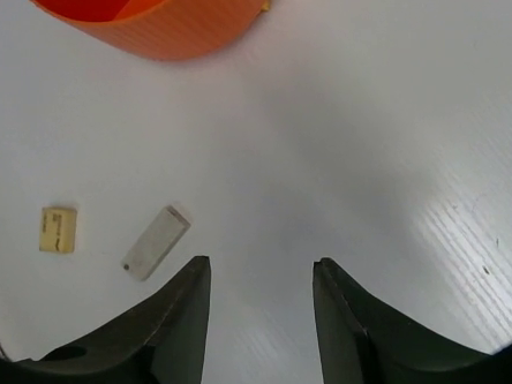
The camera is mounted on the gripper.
What's the fingertip-to-target distance if the target is the squarish beige block at (59,228)?
236 mm
Is the oblong pale block at (158,243) to the gripper's left or to its right?
left
